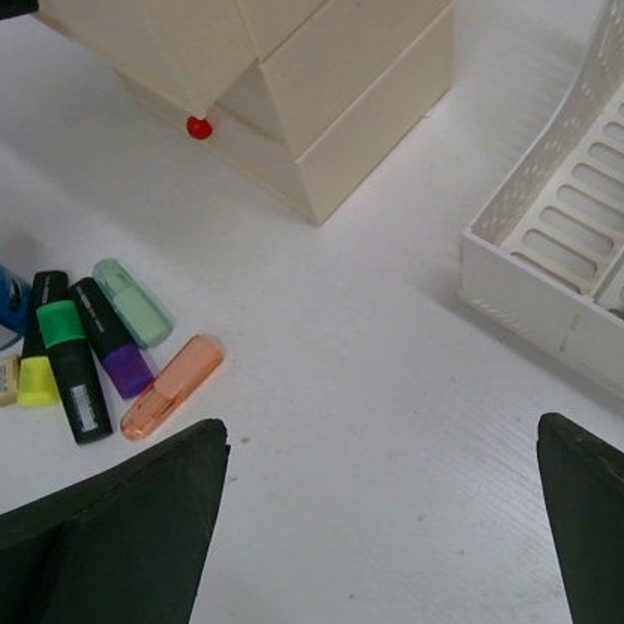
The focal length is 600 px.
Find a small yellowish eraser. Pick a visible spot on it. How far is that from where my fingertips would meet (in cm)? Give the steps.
Where the fingertips would meet: at (381, 429), depth ≈ 14.9 cm
Small yellowish eraser: at (3, 369), depth ≈ 41.9 cm
Forward = object depth − fingertip depth = 41.9 − 14.9 = 27.0 cm
Right of the fingertips ≈ -27.9 cm
Down from the fingertips ≈ -0.7 cm
Distance = √(forward² + right² + down²) = √(27.0² + (-27.9)² + (-0.7)²) = 38.8 cm
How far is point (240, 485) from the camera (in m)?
0.39
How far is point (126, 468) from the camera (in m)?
0.11
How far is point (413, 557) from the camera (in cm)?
36.8
